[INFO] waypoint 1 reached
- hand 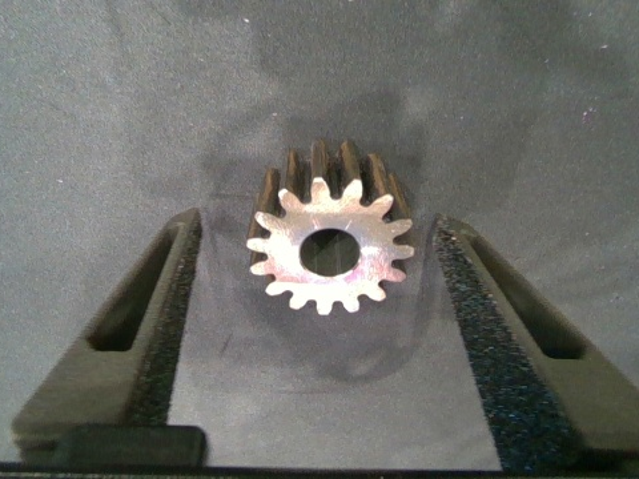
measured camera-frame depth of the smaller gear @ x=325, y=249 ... 4 inches
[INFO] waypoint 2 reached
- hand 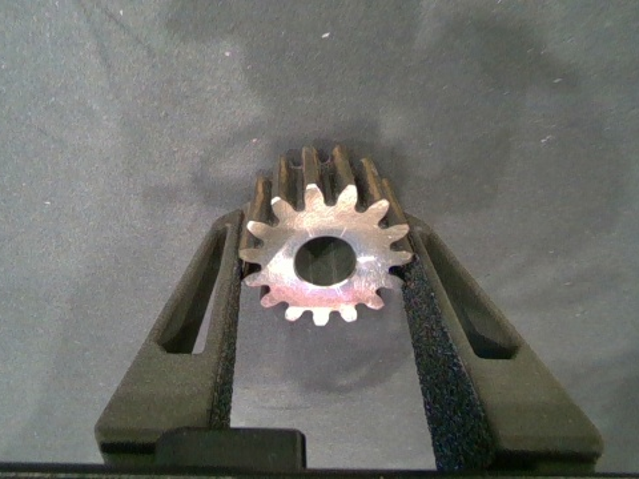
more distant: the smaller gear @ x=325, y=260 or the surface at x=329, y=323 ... the surface at x=329, y=323
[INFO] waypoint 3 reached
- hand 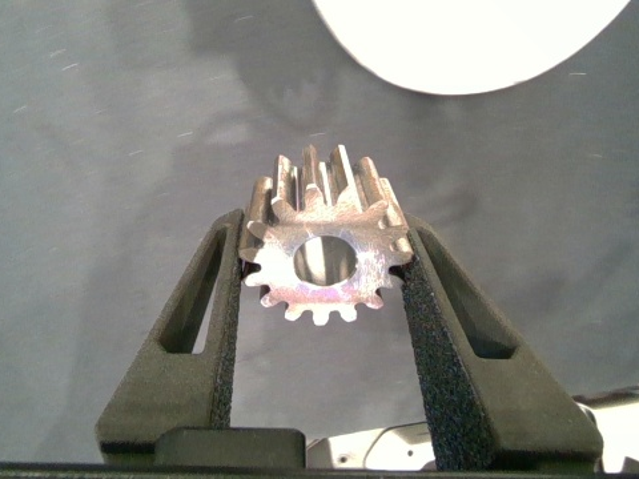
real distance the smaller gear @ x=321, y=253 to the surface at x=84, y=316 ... 7 inches
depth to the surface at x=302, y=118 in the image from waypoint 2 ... 5 inches
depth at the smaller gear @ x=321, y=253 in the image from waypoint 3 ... 4 inches
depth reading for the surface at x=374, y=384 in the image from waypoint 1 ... 7 inches
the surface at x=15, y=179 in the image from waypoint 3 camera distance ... 7 inches
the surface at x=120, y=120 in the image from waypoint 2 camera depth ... 4 inches
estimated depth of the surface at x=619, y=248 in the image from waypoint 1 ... 6 inches
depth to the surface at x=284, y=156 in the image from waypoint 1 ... 5 inches
